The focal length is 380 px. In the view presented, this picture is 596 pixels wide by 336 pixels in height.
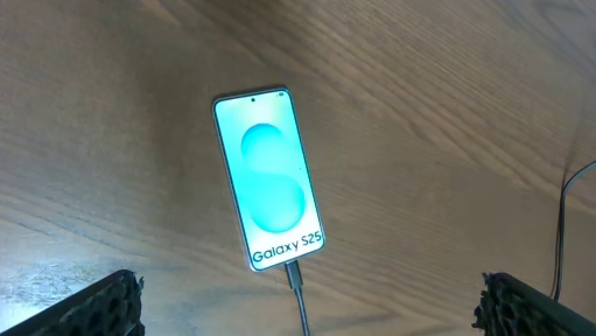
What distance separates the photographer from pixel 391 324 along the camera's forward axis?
1.230 ft

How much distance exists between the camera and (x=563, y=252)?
48.7 cm

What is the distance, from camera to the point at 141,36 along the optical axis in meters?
0.294

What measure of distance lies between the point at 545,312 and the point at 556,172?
512 mm

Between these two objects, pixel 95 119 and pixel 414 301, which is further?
pixel 414 301

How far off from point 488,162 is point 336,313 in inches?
9.86

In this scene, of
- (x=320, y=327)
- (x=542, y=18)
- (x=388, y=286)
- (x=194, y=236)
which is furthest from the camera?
(x=542, y=18)

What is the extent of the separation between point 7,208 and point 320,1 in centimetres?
30.1

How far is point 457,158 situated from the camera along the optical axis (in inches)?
16.53

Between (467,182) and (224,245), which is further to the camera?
(467,182)

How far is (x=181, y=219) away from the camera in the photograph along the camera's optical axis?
0.301 meters

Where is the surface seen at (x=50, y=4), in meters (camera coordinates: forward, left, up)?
(0.271, 0.176, 0.117)

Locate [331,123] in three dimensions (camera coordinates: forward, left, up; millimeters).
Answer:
(357, -32, 42)

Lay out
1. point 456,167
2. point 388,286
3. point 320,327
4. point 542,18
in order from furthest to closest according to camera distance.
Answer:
point 542,18 → point 456,167 → point 388,286 → point 320,327

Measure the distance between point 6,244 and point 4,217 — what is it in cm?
1.8

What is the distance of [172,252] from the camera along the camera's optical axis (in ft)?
0.975

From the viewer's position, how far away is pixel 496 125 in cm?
44.7

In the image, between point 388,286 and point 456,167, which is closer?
point 388,286

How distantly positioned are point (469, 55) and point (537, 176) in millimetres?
182

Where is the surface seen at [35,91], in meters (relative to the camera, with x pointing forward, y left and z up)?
(0.266, 0.182, 0.053)

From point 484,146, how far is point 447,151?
0.060 m

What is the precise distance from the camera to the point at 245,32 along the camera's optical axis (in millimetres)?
328

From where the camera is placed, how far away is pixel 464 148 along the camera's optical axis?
424mm
